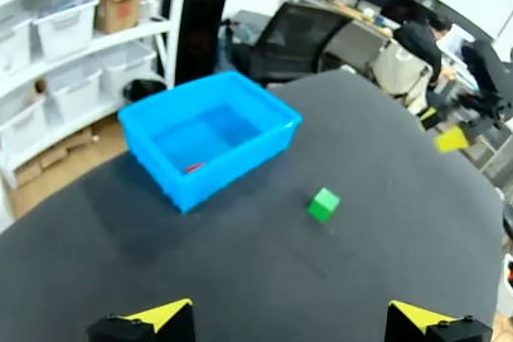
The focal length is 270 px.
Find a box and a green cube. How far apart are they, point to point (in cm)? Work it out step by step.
Box: at (242, 165), depth ≈ 36.7 cm
Green cube: at (323, 205), depth ≈ 36.7 cm
Difference across the image ≈ 12.5 cm
Depth difference = 36.7 - 36.7 = 0.0 cm
Total distance = sqrt(difference across the image^2 + depth difference^2) = sqrt(12.5^2 + 0.0^2) = 12.5 cm
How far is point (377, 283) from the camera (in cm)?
35.1
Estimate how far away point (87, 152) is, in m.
1.128
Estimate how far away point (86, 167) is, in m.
1.080
